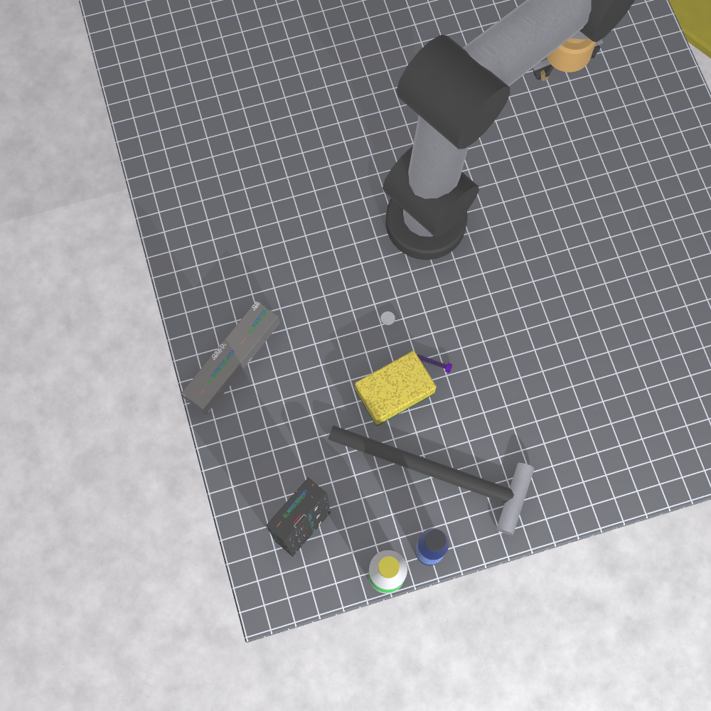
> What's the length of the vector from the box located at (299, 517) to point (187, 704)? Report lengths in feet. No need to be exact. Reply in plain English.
The distance is about 3 ft.
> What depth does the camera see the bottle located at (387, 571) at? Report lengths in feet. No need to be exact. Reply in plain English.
Estimated at 5 ft.
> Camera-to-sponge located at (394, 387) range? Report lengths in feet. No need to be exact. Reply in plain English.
The sponge located at (394, 387) sits about 5 ft away.
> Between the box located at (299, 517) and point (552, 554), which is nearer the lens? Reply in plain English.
the box located at (299, 517)
